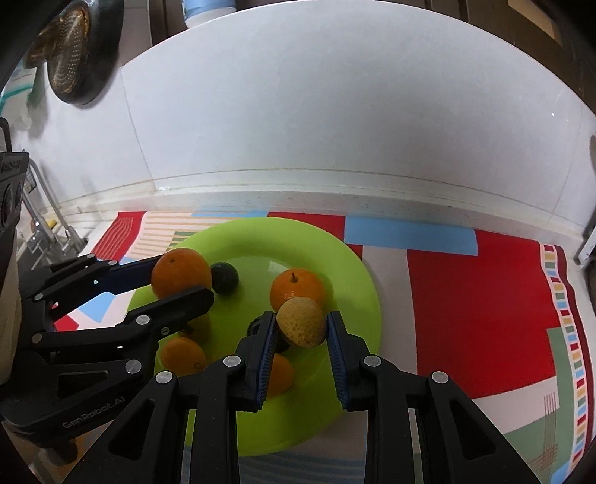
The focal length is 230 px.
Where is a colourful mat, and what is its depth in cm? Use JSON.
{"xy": [484, 298], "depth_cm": 16.8}
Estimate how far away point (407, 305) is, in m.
0.178
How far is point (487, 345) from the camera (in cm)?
13.8
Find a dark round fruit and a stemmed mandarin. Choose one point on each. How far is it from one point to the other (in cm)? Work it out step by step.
Dark round fruit: pixel (225, 277), depth ≈ 18.3 cm
Stemmed mandarin: pixel (295, 288), depth ≈ 15.6 cm
Difference across the image ≈ 5.9 cm
Depth difference = 18.3 - 15.6 = 2.7 cm
Straight-line distance = √(difference across the image² + depth difference²) = √(5.9² + 2.7²) = 6.5 cm
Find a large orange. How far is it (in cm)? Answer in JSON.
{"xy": [180, 273], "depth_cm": 12.2}
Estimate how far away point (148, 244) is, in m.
0.260
